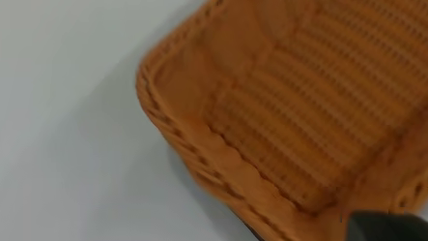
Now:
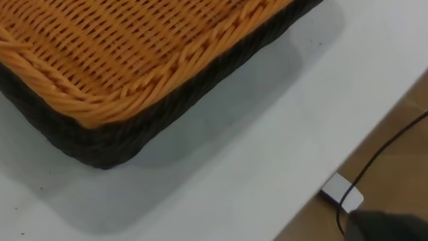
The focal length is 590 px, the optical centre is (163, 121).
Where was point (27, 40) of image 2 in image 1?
[242, 142]
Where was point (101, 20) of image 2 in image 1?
[309, 119]
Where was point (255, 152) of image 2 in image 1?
out of view
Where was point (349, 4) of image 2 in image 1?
out of view
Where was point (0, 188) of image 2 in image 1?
out of view
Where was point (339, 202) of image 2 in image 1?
out of view
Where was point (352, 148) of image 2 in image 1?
out of view
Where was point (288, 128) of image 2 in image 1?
out of view
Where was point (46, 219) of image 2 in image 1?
out of view
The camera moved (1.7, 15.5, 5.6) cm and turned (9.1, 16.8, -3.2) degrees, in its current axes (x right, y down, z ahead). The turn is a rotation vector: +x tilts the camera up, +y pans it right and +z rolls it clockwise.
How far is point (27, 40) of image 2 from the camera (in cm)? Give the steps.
Match in image 1: (242, 142)
Lens distortion: small
Without the rotation = (242, 142) rotated by (-9.1, -16.8, 3.2) degrees = (63, 238)
Parallax in y = 238 - 40 = 198 px
Pixels from centre = 238 - 121 = 117 px
Depth = (focal length × move down - pixels from centre × move ahead) / parallax = (590 × 15.5 - 117 × 5.6) / 198 = (9145 - 655.2) / 198 = 8489.8 / 198 = 42.9 cm
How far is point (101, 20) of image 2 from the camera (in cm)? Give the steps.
Match in image 1: (309, 119)
Lens distortion: small
Without the rotation = (309, 119) rotated by (-9.1, -16.8, 3.2) degrees = (131, 216)
Parallax in y = 216 - 20 = 196 px
Pixels from centre = 216 - 121 = 95 px
Depth = (focal length × move down - pixels from centre × move ahead) / parallax = (590 × 15.5 - 95 × 5.6) / 196 = (9145 - 532) / 196 = 8613 / 196 = 43.9 cm
